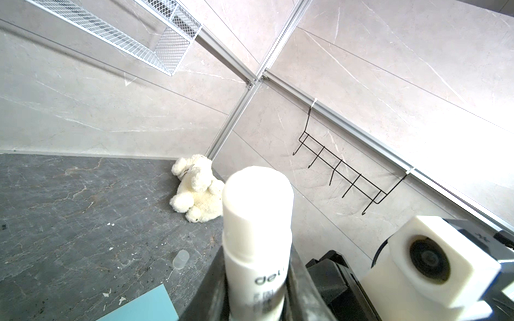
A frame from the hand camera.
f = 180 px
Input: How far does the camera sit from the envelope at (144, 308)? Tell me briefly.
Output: Close to 0.31 m.
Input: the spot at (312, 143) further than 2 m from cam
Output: no
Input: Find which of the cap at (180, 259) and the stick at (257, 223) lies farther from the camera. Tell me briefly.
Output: the cap
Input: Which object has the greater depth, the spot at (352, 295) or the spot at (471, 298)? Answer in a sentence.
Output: The spot at (352, 295) is the farther one.
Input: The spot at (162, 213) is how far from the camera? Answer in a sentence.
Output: It's roughly 0.48 m from the lens.
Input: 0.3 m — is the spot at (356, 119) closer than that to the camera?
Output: no
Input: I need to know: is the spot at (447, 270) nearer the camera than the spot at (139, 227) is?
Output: yes
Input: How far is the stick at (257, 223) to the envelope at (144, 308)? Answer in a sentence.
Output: My estimate is 0.38 m.
